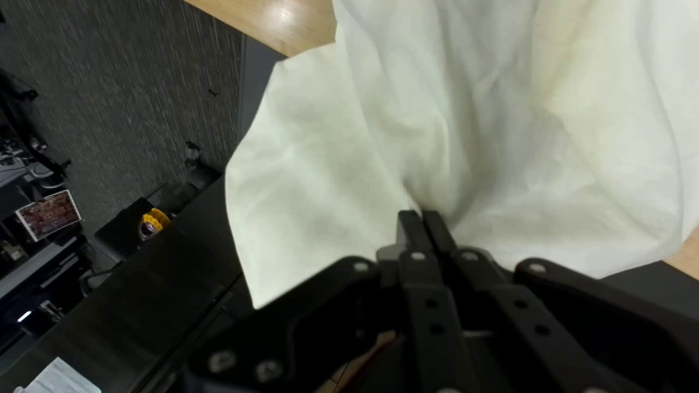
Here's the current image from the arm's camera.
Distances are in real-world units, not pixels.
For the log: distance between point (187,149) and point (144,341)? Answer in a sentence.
The estimated distance from point (144,341) to point (187,149) is 134 cm.
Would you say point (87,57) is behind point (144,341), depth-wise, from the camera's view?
Yes
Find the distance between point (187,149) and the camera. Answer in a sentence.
The distance between the lens and point (187,149) is 272 cm.
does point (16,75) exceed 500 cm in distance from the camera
No
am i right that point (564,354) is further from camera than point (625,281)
No
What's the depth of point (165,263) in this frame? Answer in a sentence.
In this image, the depth of point (165,263) is roughly 210 cm.
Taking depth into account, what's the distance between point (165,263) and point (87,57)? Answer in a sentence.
The vector from point (165,263) to point (87,57) has a length of 159 cm.
